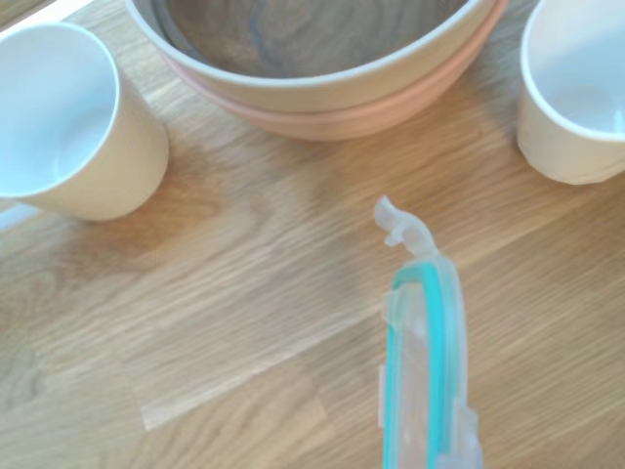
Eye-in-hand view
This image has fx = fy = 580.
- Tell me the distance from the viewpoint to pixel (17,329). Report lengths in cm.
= 37.7
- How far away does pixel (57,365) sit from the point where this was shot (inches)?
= 14.4
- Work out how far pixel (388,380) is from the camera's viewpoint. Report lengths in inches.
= 12.8
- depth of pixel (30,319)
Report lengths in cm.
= 37.7
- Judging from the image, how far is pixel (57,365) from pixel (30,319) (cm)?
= 3.7
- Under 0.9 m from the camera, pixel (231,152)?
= yes
